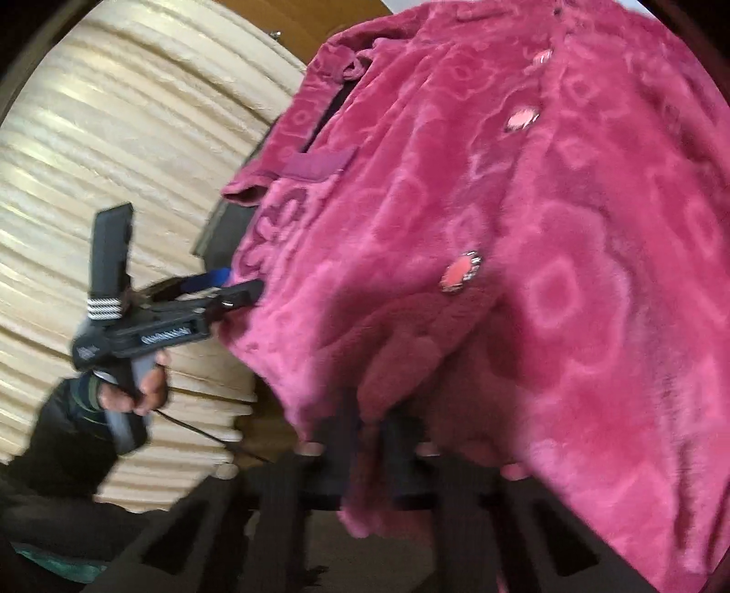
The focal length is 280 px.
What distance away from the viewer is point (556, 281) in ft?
0.273

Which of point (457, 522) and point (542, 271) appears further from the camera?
point (542, 271)

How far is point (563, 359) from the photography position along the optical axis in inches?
3.06

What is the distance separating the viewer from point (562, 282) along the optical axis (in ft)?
0.268

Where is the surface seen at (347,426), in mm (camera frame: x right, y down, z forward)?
(-6, 37, 92)

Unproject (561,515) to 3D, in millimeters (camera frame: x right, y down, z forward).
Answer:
(50, 50, 44)

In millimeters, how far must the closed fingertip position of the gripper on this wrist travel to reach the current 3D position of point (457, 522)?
83

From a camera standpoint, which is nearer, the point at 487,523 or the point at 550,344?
the point at 487,523

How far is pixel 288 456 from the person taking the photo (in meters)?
0.075

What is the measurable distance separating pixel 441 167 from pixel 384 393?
11.7cm

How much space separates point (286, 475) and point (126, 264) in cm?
20.0

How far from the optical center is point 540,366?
0.082 metres

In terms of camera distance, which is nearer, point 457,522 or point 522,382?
point 457,522

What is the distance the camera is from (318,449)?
0.080 meters

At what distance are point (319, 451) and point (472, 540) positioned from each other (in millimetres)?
52

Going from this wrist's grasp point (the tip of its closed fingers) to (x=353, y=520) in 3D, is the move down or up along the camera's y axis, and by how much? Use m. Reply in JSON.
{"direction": "down", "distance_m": 0.040}

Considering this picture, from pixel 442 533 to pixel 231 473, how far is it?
0.189ft

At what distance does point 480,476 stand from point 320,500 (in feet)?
0.147

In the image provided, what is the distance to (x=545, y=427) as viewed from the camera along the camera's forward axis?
7.5 cm

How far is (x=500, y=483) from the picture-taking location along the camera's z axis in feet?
0.199

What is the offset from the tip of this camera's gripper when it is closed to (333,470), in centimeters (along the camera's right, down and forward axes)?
(-1.0, 0.8, -5.7)

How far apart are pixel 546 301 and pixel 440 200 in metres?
0.073

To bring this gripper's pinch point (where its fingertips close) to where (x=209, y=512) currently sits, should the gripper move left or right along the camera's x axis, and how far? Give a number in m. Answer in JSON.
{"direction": "left", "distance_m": 0.041}

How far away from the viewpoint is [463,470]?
67mm

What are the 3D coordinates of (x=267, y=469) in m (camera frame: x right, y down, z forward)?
(-0.028, 0.043, 0.069)
